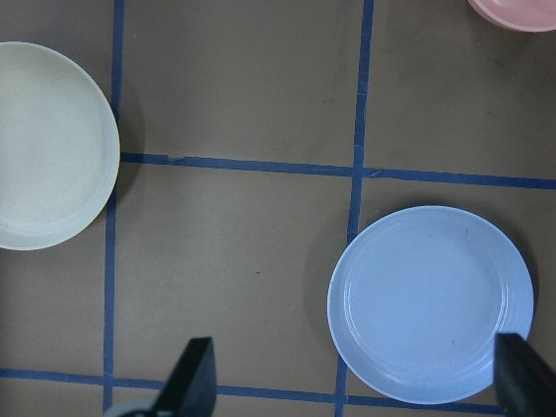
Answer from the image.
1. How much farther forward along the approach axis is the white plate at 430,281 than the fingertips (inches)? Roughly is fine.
~12 in
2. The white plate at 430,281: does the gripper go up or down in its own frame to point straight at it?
down
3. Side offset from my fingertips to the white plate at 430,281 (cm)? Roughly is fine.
10 cm right
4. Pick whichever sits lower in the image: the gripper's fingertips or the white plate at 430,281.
the gripper's fingertips
